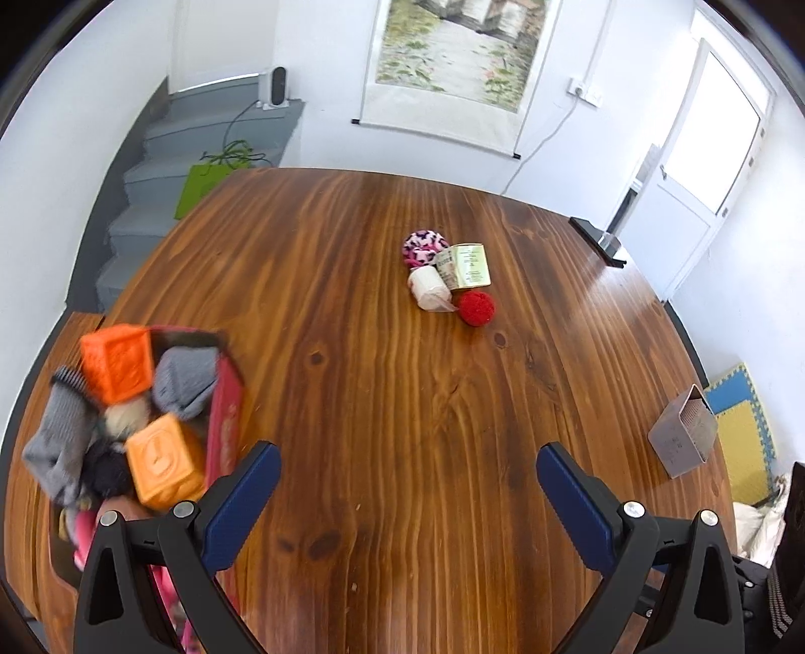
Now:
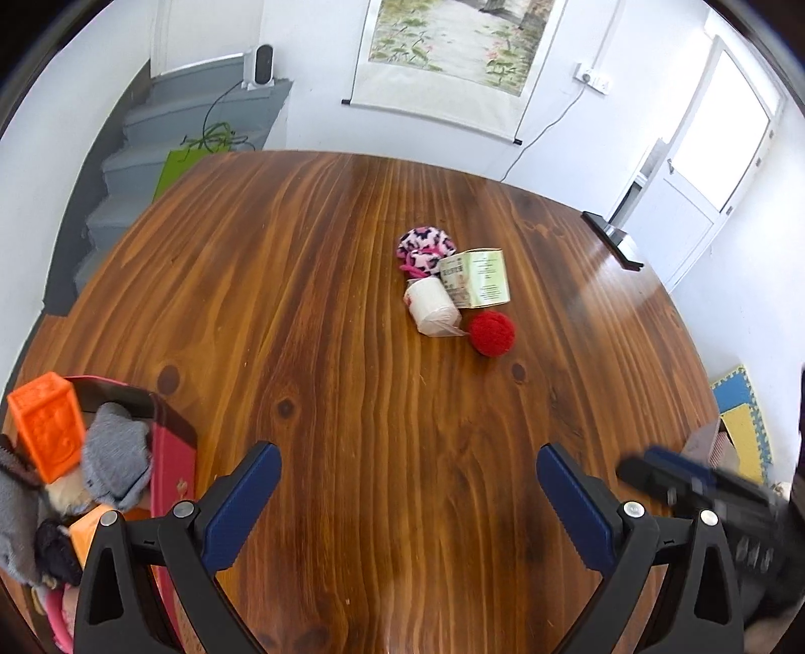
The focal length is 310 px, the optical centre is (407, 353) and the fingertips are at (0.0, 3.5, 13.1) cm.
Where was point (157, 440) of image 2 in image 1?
[221, 365]
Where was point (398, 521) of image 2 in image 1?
[401, 442]
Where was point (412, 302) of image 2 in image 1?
[414, 284]
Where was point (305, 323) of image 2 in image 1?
[331, 301]
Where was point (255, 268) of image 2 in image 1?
[289, 261]
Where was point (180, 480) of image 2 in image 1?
[231, 404]
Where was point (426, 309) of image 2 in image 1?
[423, 288]
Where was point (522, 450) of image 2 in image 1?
[502, 394]
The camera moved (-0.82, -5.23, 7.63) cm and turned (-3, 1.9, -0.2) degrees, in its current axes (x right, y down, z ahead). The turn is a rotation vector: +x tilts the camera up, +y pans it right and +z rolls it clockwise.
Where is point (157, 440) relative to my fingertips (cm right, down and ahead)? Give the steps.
Same point in image 1: (221, 365)
Lens distortion: too large to triangulate
Depth ≈ 12.7 cm
Right of the camera ≈ -14.1 cm
Down from the camera ≈ 4.9 cm
Offset = (right, down, depth) - fingertips = (-14.1, 4.9, 12.7) - (0.0, 3.5, 13.1) = (-14.1, 1.4, -0.4) cm
Is that point where the fingertips would close? no
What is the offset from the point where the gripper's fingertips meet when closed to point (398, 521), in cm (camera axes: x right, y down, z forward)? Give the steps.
Same point in image 1: (401, 442)
Lens distortion: too large to triangulate
Depth ≈ 19.1 cm
Right of the camera ≈ -0.6 cm
Down from the camera ≈ 11.6 cm
Offset = (right, down, depth) - fingertips = (-0.6, 11.6, 19.1) - (0.0, 3.5, 13.1) = (-0.6, 8.1, 6.0) cm
Is that point where the fingertips would close? no
